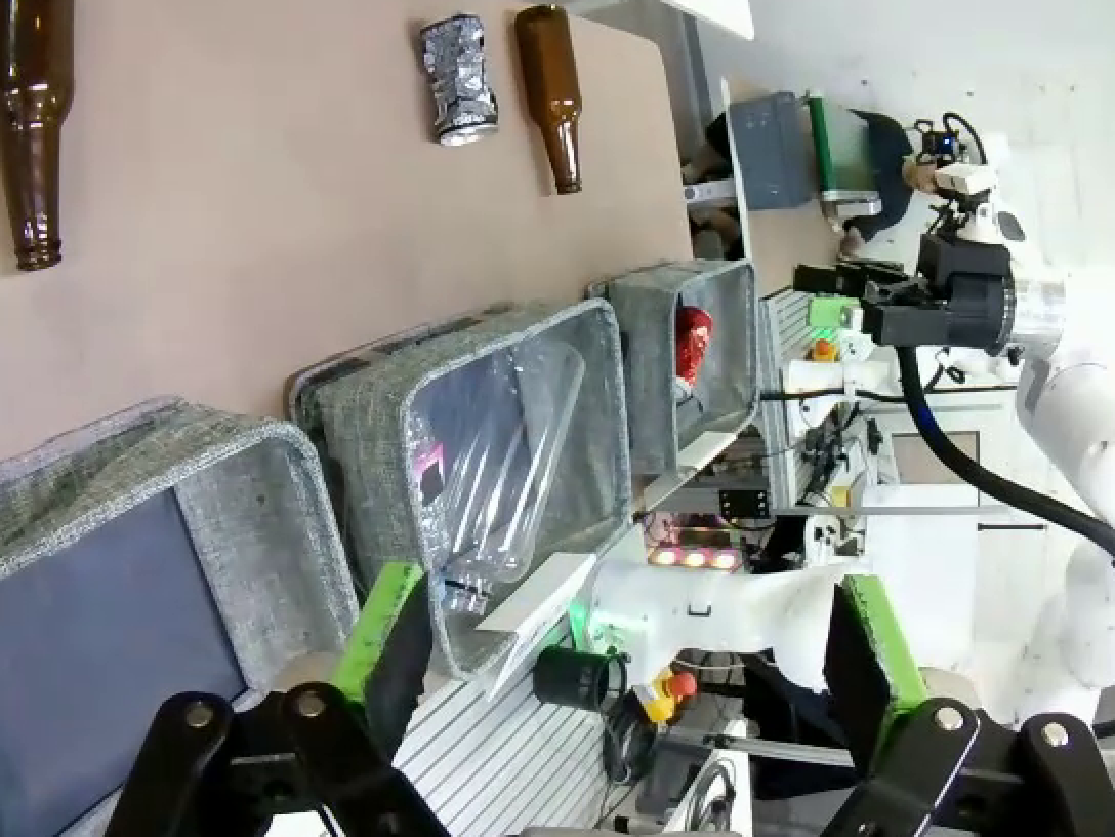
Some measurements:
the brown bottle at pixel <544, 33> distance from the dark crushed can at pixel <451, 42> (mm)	152
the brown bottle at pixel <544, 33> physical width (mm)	51
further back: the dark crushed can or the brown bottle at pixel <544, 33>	brown bottle
